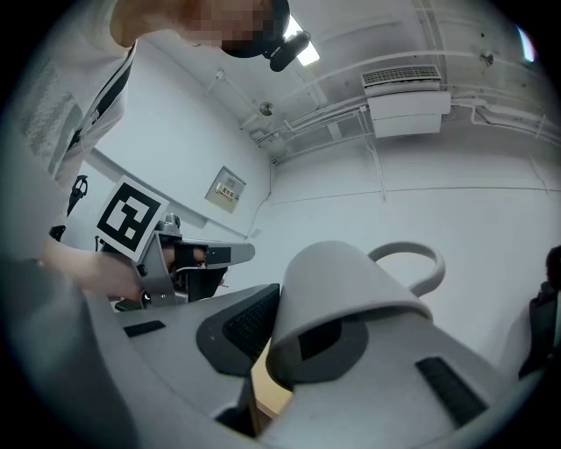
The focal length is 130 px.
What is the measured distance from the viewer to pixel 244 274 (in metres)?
1.840

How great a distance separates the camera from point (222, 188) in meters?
1.696

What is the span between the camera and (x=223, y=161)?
1676mm

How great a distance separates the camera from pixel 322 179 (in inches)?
68.92

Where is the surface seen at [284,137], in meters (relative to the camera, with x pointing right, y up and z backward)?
(0.020, 1.401, -1.971)

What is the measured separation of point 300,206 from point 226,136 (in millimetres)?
1514

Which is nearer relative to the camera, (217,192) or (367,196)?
(367,196)

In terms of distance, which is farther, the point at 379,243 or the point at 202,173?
the point at 202,173

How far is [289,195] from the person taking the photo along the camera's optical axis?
200.0 cm

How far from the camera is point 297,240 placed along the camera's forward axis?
157.8 cm

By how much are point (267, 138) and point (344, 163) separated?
129.4 cm

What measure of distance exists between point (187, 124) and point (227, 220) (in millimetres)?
1397

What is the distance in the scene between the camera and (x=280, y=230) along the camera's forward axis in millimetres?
1812

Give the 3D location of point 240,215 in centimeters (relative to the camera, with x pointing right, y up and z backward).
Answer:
(-63.5, 10.1, -192.1)

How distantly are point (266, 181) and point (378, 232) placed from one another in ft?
6.199

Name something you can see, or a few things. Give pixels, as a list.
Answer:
- mug (343, 298)

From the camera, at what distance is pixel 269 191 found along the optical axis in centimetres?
234.9

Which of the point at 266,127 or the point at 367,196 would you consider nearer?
the point at 367,196
